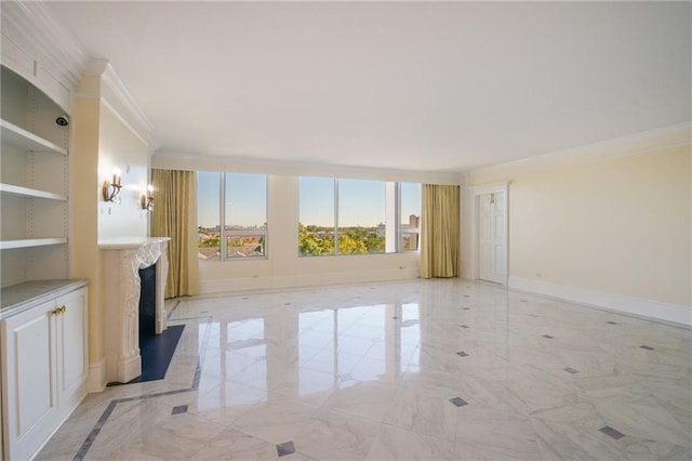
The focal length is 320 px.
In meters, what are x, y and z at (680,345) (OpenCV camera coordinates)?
(3.67, 1.26, 3.55)

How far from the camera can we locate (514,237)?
6652mm

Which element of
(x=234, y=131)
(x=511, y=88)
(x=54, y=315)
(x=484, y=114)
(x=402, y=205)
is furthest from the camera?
(x=402, y=205)

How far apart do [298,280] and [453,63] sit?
526 cm

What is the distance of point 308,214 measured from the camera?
23.6 feet

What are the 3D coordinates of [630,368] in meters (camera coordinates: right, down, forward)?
(2.65, 1.28, 3.01)

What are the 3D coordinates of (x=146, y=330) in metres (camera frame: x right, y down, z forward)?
(-2.40, 1.20, 3.90)

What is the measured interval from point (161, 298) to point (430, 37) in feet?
13.4

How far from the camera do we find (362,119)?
4027 millimetres

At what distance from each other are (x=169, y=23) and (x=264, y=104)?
1419 mm

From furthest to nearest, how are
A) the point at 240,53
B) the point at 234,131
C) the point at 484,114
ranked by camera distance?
1. the point at 234,131
2. the point at 484,114
3. the point at 240,53

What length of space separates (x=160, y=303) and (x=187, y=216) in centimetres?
229

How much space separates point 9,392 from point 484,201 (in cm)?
802

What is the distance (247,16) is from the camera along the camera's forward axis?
6.85ft

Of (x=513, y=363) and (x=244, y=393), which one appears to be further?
(x=513, y=363)

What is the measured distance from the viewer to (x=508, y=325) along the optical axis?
4.34m

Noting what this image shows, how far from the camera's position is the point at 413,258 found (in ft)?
26.6

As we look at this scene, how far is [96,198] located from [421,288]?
5.69 m

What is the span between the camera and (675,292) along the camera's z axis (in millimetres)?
4324

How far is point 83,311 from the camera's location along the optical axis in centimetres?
252

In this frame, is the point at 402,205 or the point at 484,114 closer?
the point at 484,114

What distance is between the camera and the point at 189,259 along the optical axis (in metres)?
5.96

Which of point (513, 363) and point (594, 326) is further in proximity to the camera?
point (594, 326)
